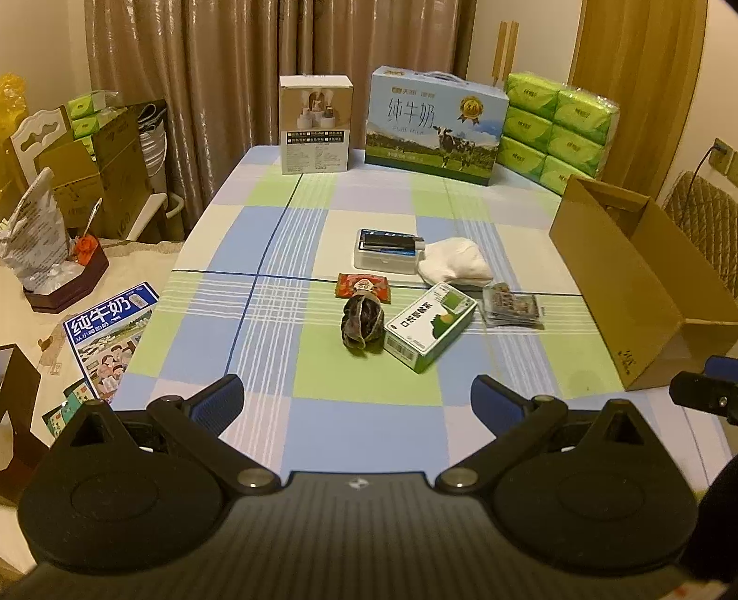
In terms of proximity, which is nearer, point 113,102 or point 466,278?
point 466,278

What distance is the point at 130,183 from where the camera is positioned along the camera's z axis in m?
0.980

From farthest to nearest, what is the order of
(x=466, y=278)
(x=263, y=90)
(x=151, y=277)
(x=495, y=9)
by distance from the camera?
1. (x=263, y=90)
2. (x=495, y=9)
3. (x=151, y=277)
4. (x=466, y=278)

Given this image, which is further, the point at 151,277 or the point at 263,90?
the point at 263,90

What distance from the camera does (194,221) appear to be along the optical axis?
159.7 cm

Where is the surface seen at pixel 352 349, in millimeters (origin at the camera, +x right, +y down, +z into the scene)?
(-18, 52, 368)

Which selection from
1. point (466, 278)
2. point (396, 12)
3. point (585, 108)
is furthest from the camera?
point (396, 12)

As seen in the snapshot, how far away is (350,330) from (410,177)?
0.443 metres

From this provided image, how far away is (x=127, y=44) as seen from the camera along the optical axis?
991mm

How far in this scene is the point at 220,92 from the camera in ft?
4.129

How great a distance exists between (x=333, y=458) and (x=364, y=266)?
255mm

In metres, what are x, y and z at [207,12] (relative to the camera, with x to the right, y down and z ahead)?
(-0.658, -1.192, 0.957)

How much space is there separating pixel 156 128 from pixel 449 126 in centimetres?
120.6

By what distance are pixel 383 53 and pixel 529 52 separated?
2.162 feet

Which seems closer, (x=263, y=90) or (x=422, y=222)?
(x=422, y=222)

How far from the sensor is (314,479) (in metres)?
0.060

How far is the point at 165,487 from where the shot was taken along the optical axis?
5.1 centimetres

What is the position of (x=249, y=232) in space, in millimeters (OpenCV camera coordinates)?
(-178, -101, 497)

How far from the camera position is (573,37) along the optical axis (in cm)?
53.7

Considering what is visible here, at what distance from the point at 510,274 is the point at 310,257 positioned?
0.946ft

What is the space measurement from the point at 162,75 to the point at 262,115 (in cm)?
52.2

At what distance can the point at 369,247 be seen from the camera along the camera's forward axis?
1.447 ft

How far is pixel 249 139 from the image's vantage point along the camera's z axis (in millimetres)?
1417
